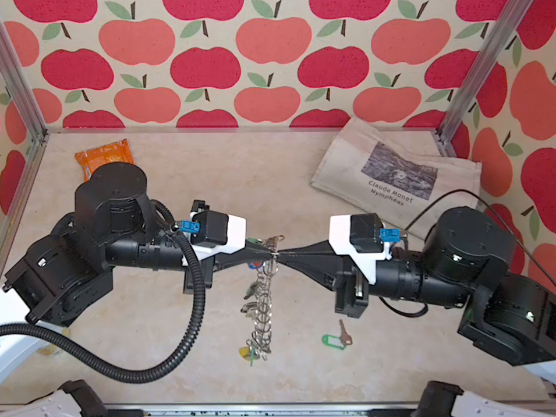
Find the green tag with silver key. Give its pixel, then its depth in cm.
(340, 342), 85.0 cm
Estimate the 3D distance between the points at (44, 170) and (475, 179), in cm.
110.7
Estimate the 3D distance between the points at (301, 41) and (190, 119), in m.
0.390
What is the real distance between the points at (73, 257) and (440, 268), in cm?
37.1
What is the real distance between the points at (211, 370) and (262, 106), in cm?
71.1
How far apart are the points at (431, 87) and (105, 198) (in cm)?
105.7
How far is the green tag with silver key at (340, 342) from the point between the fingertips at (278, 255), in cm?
44.7
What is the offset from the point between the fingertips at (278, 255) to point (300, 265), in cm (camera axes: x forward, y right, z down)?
-0.1, 2.6, 1.2
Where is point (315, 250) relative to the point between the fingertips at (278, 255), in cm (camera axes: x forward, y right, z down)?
-2.6, 3.8, -1.0
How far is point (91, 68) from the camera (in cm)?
113.2
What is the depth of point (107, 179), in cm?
43.1
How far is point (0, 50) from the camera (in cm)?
105.3
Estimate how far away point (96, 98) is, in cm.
121.0
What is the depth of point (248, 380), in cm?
81.1
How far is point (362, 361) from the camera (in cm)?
83.3
